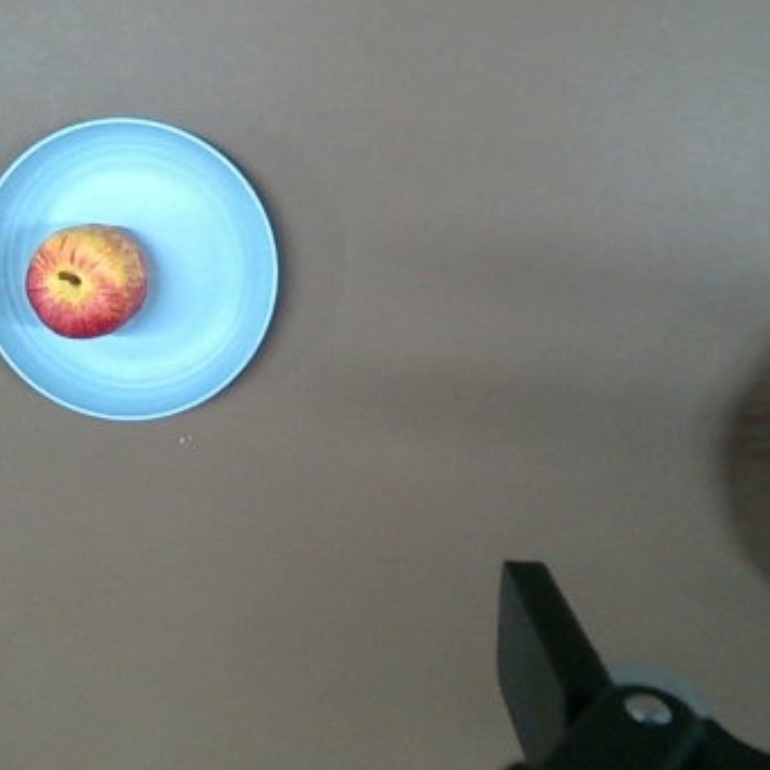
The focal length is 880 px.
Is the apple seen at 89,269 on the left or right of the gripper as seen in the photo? left
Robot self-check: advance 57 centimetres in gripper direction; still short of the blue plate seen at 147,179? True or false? false
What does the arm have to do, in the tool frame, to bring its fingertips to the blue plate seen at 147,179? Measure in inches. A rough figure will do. left: 4 inches / up: 4 inches / forward: 17 inches
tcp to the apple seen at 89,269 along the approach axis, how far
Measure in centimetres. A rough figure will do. 37 centimetres
